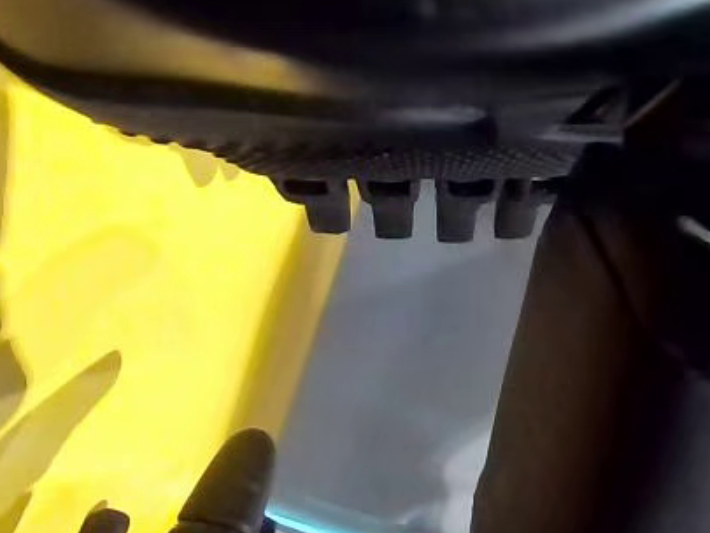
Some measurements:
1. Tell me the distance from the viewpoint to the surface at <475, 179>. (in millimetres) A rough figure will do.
90
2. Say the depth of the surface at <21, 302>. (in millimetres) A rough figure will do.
145
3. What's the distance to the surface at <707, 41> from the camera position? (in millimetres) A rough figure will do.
42
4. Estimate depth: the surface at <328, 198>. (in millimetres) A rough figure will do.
108
